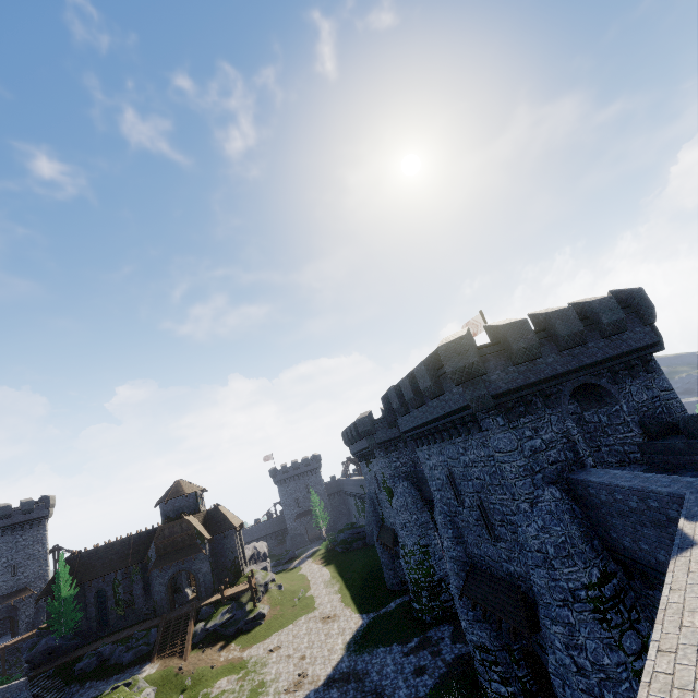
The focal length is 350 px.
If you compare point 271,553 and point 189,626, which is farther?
point 271,553

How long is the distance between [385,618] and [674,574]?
32.2 m

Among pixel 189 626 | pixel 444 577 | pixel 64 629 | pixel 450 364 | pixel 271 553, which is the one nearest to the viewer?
pixel 450 364

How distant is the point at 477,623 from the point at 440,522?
5090 millimetres

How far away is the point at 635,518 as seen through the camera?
10781mm

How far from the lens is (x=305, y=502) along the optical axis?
3031 inches

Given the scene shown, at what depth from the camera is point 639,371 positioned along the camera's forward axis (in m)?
16.6

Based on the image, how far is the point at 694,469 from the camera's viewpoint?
1308cm

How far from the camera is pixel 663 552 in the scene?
10.0m

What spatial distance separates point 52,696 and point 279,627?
19589 millimetres

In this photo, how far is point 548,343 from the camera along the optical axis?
1573 centimetres

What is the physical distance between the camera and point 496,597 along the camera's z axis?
53.7 ft

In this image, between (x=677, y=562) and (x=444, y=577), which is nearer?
(x=677, y=562)

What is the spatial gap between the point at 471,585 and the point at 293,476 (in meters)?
64.5

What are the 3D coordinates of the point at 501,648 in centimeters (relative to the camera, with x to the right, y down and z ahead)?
(790, 1555, 1812)

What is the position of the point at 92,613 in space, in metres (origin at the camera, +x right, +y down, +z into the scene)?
(-29.37, 30.24, 39.91)

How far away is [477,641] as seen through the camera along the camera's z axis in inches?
744

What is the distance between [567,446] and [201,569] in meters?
42.8

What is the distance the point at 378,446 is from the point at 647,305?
22.6m

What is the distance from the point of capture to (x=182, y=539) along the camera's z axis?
136ft

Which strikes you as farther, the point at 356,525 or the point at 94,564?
the point at 356,525

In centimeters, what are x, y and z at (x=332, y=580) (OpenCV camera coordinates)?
(-217, 2976, 4481)

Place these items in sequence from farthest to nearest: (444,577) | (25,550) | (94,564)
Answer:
(25,550) → (94,564) → (444,577)
